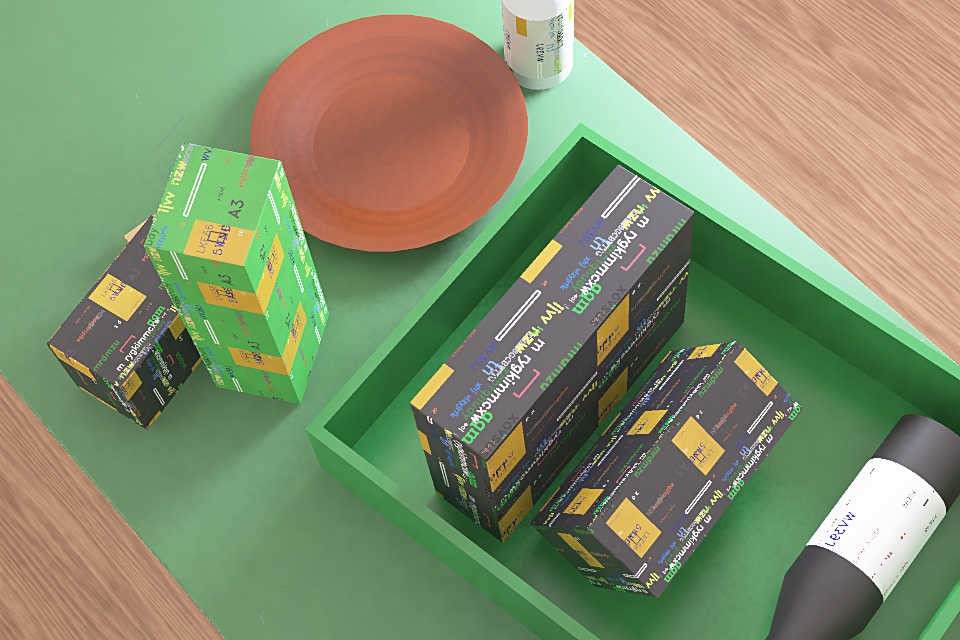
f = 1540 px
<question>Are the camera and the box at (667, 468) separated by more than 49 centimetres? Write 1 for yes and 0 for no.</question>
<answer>1</answer>
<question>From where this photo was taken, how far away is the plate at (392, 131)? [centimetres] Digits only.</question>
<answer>120.2</answer>
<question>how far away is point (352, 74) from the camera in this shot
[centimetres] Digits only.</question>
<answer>122.2</answer>
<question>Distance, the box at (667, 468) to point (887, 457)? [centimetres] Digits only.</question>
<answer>15.9</answer>
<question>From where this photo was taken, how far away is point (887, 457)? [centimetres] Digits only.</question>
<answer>101.5</answer>
